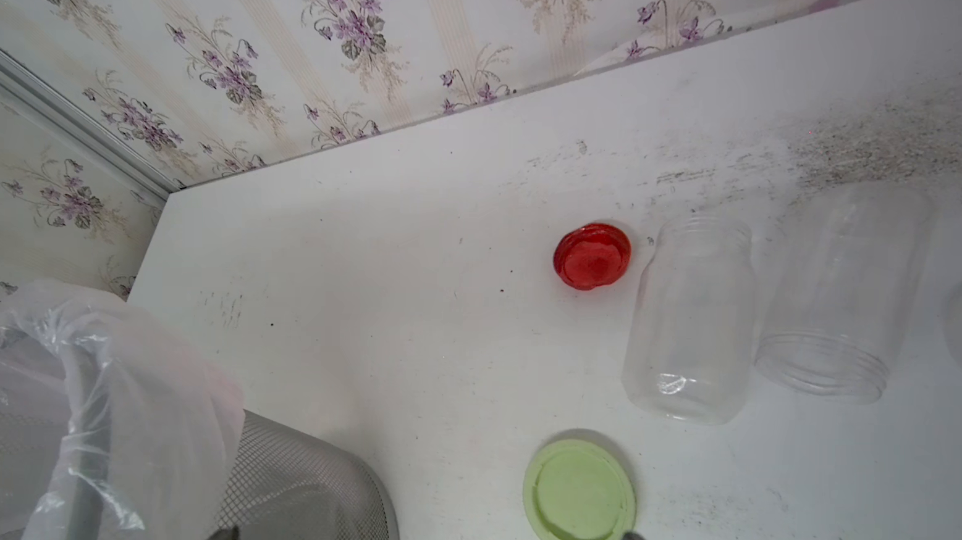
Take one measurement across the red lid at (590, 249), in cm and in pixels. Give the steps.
Real size: about 5.5 cm
Opposite edges: (584, 226), (600, 285)
Apparent size = sqrt((600 - 584)^2 + (285 - 226)^2) = 61 px
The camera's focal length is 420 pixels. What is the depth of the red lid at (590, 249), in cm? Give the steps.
Distance from the camera = focal length * real size / apparent size = 420 * 5.5 / 61 = 37.9 cm
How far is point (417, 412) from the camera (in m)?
0.404
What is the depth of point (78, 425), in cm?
16.0
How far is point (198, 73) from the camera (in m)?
0.599
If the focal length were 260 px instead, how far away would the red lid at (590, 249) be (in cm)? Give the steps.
Distance from the camera = focal length * real size / apparent size = 260 * 5.5 / 61 = 23.4 cm
